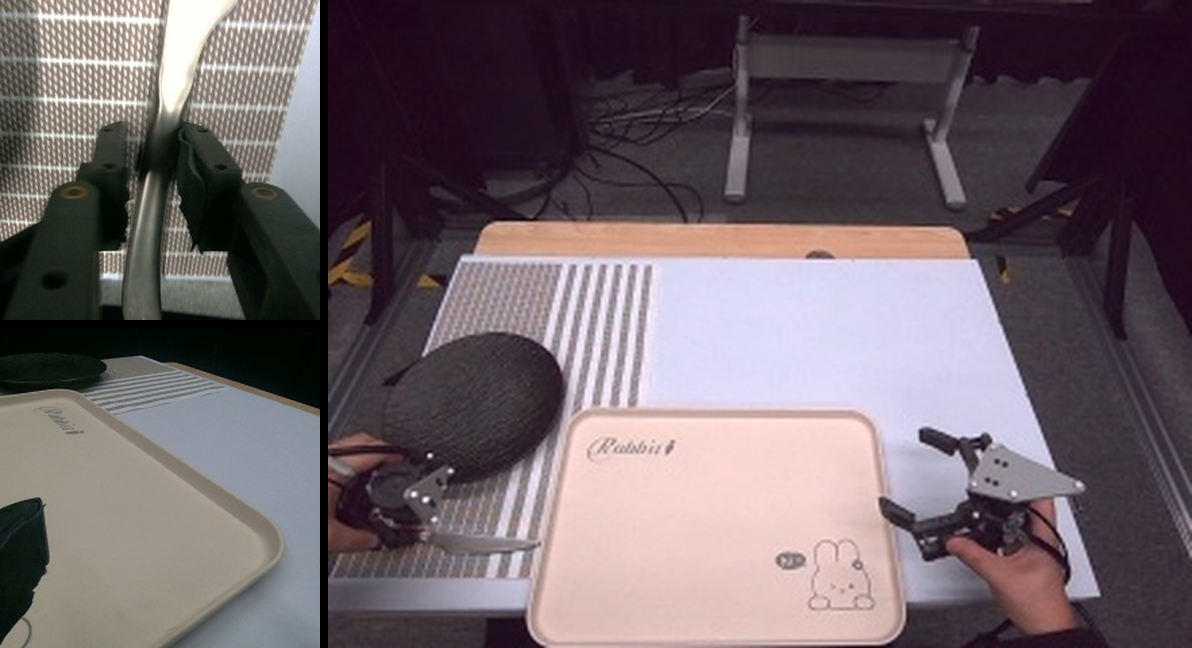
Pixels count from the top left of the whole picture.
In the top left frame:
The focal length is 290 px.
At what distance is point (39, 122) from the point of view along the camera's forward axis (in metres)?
0.100

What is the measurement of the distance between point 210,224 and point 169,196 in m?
0.030

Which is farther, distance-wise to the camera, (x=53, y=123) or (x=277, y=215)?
(x=53, y=123)

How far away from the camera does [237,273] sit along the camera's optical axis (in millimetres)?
77

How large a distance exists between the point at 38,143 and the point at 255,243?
79mm

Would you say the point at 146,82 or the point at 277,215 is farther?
the point at 146,82

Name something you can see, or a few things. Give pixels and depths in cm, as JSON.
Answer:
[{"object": "shiny metal knife", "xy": [164, 112], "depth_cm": 10.1}]

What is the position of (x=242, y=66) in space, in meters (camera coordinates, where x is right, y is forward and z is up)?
(0.027, 0.099, 0.031)

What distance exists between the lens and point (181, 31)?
0.299 feet

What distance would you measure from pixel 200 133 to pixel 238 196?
27 millimetres

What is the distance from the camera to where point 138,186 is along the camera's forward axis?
0.344ft

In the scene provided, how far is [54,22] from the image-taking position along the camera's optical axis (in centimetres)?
8.7

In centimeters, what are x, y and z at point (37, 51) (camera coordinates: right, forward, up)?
(-4.0, 9.0, 3.5)

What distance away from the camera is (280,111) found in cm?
10.6

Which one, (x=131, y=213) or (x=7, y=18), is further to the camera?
(x=131, y=213)

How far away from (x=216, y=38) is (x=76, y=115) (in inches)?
2.07

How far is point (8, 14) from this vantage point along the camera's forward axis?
3.34 inches

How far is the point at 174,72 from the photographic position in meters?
0.096
